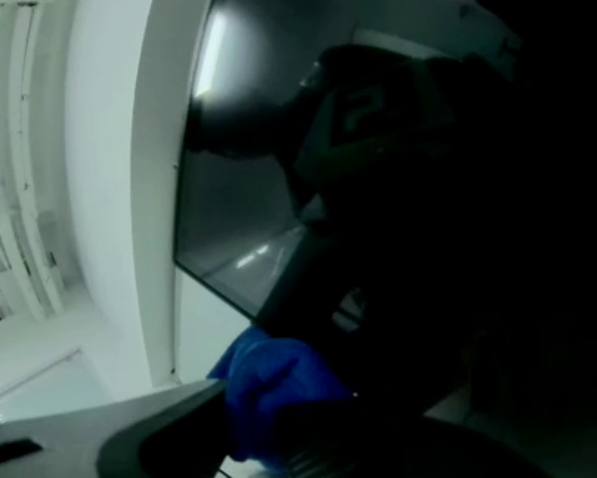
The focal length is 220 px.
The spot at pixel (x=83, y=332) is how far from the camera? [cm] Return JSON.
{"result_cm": 106.6}
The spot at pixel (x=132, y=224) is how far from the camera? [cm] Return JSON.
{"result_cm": 57.1}
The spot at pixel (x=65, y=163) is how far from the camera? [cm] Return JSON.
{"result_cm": 89.8}
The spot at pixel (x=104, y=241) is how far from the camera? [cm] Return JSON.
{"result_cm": 75.0}
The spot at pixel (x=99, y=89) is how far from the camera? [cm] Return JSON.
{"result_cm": 51.5}
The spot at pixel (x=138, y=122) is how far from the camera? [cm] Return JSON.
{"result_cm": 46.6}
